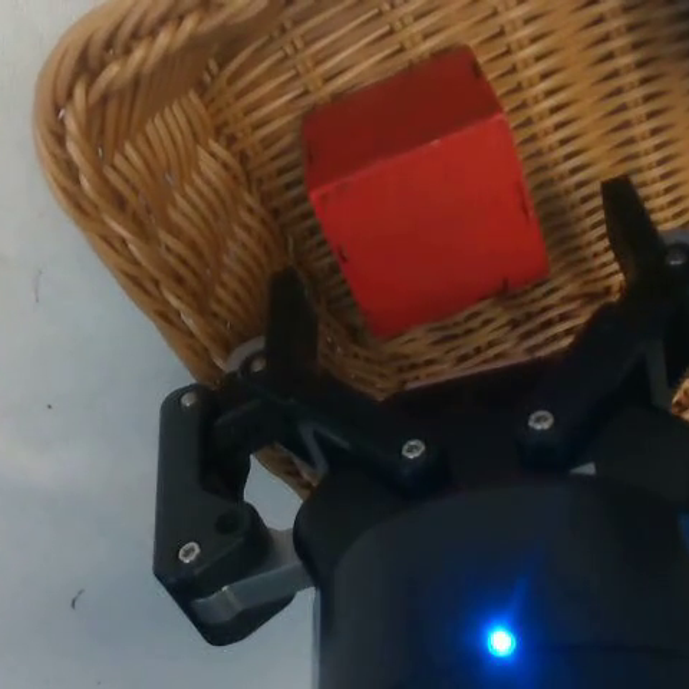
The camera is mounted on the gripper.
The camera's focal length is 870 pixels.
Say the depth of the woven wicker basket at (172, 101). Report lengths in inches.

9 in

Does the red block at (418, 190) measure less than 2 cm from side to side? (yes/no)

no

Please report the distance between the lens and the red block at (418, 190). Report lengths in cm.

21 cm

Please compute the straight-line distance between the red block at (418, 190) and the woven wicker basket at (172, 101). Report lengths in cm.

7 cm

